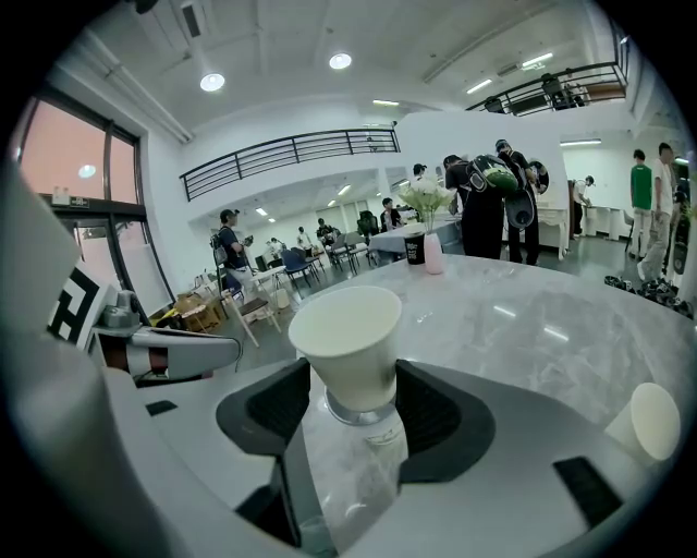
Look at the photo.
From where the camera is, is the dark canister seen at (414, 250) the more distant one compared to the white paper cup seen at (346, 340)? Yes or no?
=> Yes.
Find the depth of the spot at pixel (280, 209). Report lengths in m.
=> 4.7
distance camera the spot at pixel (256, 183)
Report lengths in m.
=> 3.3
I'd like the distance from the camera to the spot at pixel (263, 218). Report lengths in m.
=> 4.7
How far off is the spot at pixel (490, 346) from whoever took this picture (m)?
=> 0.2
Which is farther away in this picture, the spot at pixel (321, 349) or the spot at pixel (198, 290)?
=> spot at pixel (198, 290)
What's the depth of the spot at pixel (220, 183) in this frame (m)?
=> 3.1
